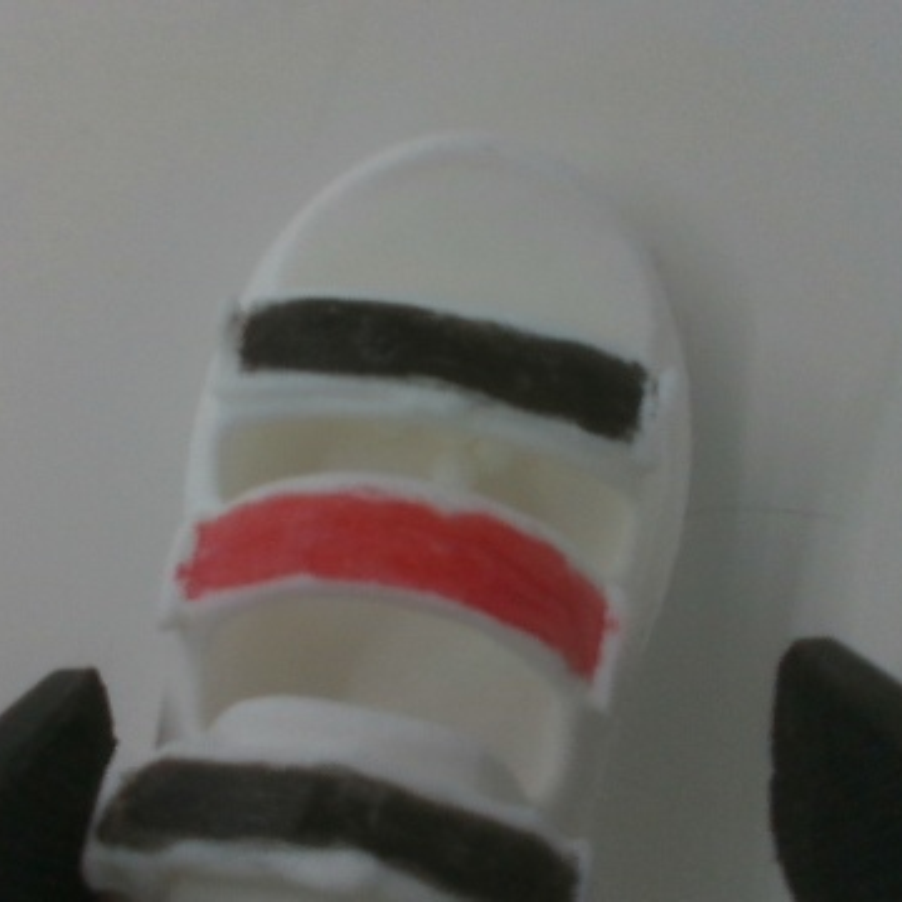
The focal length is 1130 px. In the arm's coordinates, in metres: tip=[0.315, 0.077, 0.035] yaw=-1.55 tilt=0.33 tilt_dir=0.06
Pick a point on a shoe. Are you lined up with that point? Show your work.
Shoe: at (432, 524)
Going straight down, the gripper lands at: (456, 747)
Error right in the image: about -0.001 m
Error up in the image: about 0.025 m
Image right, in the arm's axes = (cos(yaw), sin(yaw)) = (cos(-1.55), sin(-1.55)) = (0.021, -1.000)
Image up, in the arm's axes = (-sin(yaw), cos(yaw)) = (1.000, 0.021)
Move = error right * image right + error up * image up = -0.001 * (0.021, -1.000) + 0.025 * (1.000, 0.021) = (0.025, 0.002) m
New position = tip + move = (0.315, 0.077) + (0.025, 0.002) = (0.340, 0.079) m
Length of the move = sqrt(0.025^2 + 0.002^2) = 0.025 m
Lined up (within 0.02 m)? 0.025 >= 0.02, so no
